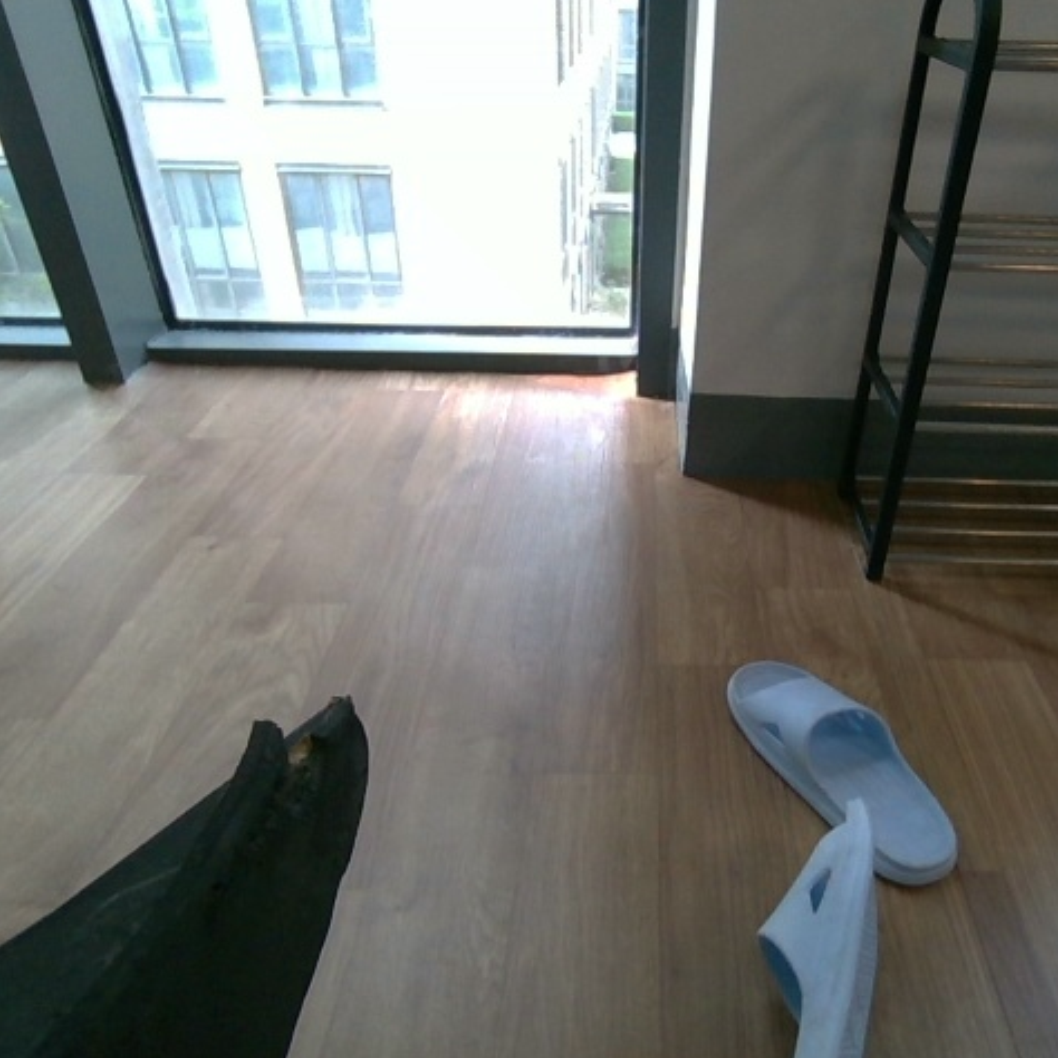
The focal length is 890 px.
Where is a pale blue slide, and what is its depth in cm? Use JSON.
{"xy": [831, 748], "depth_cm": 71.9}
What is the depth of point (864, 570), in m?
0.963
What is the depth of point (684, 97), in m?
1.147
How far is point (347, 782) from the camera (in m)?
0.094
